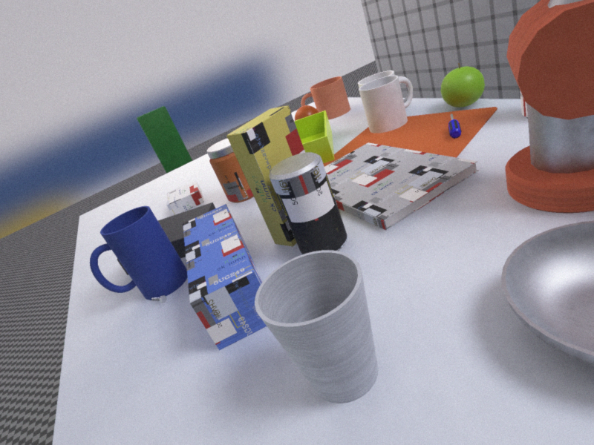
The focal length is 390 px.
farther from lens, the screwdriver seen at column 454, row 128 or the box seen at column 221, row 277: the screwdriver
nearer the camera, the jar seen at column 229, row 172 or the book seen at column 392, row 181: the book
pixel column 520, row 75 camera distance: 35.6 centimeters
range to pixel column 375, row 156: 67.3 centimeters
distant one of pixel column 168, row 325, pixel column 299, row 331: pixel column 168, row 325
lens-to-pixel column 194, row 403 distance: 35.9 centimeters
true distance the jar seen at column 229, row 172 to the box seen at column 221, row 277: 35.7 centimeters
